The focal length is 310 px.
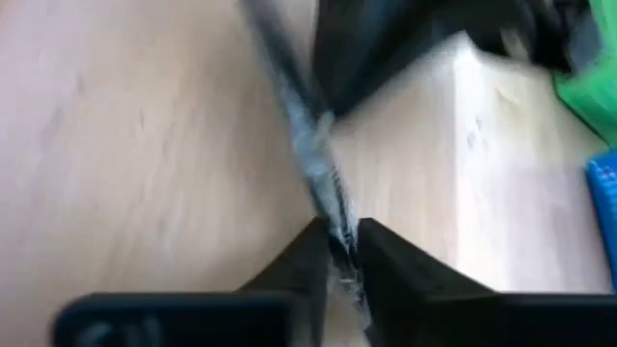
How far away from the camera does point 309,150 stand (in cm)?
11.3

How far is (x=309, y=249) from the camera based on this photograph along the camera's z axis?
8.0cm

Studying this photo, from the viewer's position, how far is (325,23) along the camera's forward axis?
0.097 metres

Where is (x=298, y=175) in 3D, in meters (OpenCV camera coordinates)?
(-0.003, 0.000, 0.116)

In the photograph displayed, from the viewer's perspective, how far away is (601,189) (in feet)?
0.717

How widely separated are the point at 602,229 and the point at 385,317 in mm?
232

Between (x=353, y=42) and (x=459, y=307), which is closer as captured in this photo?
(x=459, y=307)

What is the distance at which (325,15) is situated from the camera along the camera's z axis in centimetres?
9.6

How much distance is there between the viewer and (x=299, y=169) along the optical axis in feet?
0.381

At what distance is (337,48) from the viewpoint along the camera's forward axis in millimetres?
97

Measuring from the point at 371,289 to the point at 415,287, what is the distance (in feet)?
0.094

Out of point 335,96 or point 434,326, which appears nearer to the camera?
point 434,326

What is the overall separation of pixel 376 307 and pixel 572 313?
0.176ft

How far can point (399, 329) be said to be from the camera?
69 millimetres

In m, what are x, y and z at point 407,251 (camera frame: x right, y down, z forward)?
(0.025, 0.018, 0.079)

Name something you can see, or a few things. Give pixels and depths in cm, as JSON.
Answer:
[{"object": "silver sachet", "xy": [307, 159], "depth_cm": 11.3}]

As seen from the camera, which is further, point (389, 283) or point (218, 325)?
point (389, 283)

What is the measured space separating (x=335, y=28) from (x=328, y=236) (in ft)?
0.209
